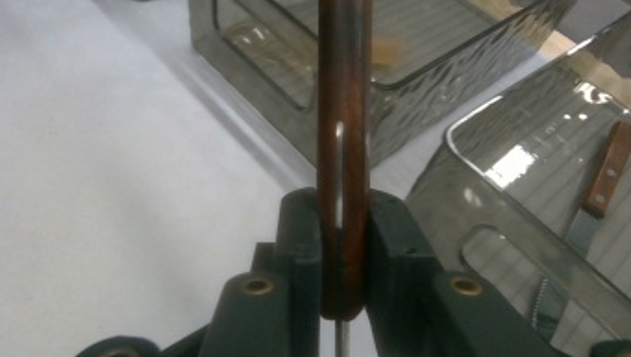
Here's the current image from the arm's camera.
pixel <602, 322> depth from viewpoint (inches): 5.5
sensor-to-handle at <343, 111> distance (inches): 3.1
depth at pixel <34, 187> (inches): 7.6
